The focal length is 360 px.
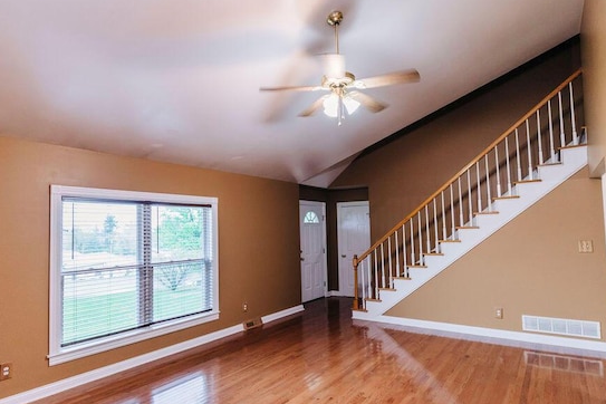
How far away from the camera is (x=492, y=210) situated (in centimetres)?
485

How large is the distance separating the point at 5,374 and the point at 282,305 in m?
3.83

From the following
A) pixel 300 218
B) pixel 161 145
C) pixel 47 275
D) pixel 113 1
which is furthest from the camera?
pixel 300 218

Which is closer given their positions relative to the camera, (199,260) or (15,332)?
(15,332)

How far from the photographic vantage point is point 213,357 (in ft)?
13.9

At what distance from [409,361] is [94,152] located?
13.4 ft

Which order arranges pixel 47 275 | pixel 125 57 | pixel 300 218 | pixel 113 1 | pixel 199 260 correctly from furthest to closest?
pixel 300 218 → pixel 199 260 → pixel 47 275 → pixel 125 57 → pixel 113 1

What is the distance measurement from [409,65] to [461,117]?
2554 millimetres

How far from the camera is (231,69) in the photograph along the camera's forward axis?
3324 millimetres

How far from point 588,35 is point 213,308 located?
5.34m

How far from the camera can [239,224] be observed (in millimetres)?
5542

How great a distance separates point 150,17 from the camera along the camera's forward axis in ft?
8.36

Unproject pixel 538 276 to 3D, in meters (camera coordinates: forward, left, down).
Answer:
(4.40, -2.94, 0.93)

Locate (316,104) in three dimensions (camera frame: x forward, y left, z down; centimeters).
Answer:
(313, -12, -84)

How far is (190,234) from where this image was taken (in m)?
4.88

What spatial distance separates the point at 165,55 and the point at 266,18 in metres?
0.85

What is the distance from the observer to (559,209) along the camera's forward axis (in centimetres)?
430

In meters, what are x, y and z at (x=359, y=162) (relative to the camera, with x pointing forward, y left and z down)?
(7.03, -1.11, -0.76)

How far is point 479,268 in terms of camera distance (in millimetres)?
4787

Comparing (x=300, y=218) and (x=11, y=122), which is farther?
(x=300, y=218)

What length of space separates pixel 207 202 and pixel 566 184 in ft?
15.0

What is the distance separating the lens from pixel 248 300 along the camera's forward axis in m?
5.58
